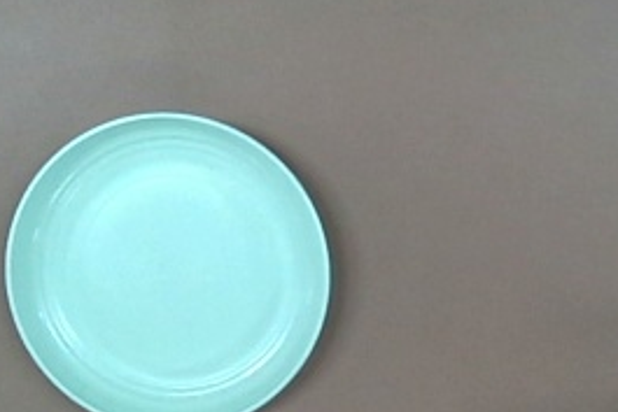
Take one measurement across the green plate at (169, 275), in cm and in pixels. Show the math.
Actual size ≈ 19.8 cm
Edges: (5, 273), (329, 273)
Size in pixels = 329 − 5 = 324 px
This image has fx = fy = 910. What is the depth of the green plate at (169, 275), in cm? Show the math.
Distance = focal length × actual size ÷ size in pixels = 910 × 19.8 ÷ 324 = 55.6 cm
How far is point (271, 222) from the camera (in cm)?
56.4
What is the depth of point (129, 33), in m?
0.555
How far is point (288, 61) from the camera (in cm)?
55.7
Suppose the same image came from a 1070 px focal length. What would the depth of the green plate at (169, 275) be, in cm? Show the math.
Distance = focal length × actual size ÷ size in pixels = 1070 × 19.8 ÷ 324 = 65.4 cm
